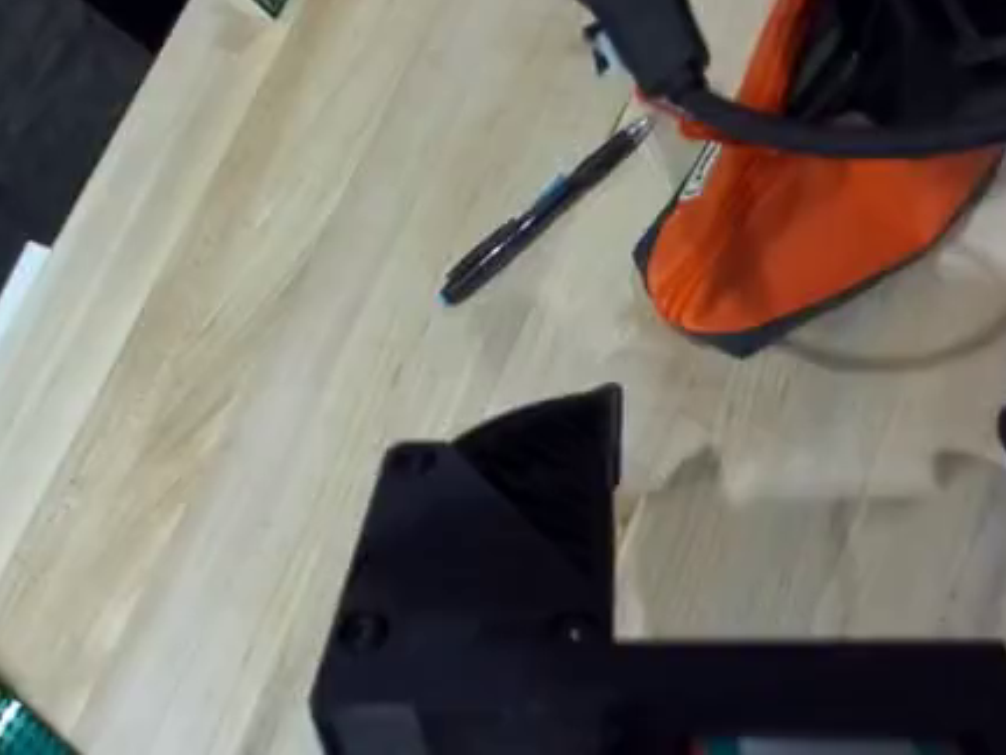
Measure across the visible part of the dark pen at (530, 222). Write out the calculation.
Actual span ≈ 14.1 cm
Edges: (441, 299), (648, 121)
Span in pixels = √((648 - 441)² + (299 - 121)²) = 273 px
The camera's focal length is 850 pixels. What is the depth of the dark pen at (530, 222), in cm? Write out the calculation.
Depth = focal length × actual span / span in pixels = 850 × 14.1 / 273 = 43.9 cm
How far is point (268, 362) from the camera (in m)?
0.462
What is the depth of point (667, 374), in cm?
40.7
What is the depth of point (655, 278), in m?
0.363
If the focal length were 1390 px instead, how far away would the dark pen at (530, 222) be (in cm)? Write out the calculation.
Depth = focal length × actual span / span in pixels = 1390 × 14.1 / 273 = 71.8 cm
